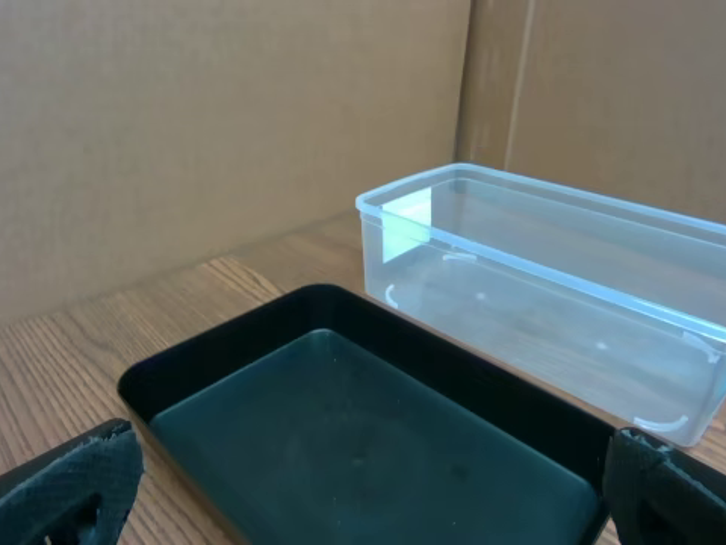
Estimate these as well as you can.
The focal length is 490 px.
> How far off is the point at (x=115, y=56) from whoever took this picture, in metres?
0.429m.
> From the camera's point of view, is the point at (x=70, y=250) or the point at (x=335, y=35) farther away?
The point at (x=335, y=35).
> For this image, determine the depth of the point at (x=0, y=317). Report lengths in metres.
0.443m.
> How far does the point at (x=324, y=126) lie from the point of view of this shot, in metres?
0.609m.
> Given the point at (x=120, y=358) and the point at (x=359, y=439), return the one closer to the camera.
The point at (x=359, y=439).
